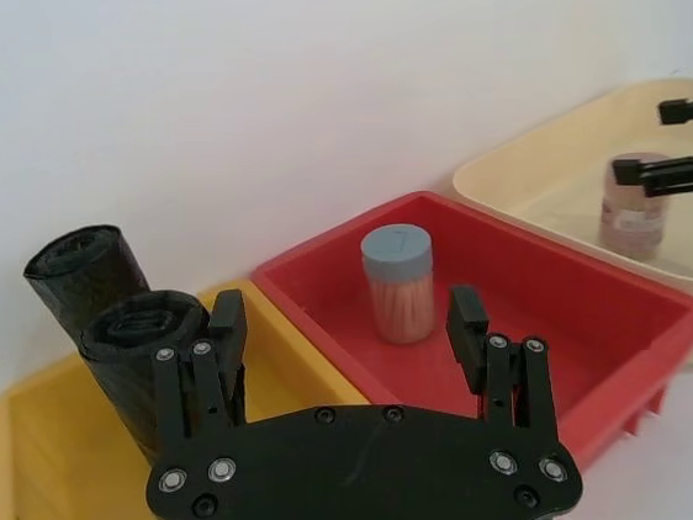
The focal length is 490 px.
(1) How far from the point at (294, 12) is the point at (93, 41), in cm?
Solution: 13.0 centimeters
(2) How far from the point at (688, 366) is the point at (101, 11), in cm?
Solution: 43.2 centimeters
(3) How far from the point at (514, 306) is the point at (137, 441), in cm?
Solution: 29.6 centimeters
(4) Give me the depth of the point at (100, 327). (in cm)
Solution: 18.6 centimeters
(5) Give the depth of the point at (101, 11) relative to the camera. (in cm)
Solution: 26.3 centimeters
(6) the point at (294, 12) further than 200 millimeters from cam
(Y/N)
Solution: Y
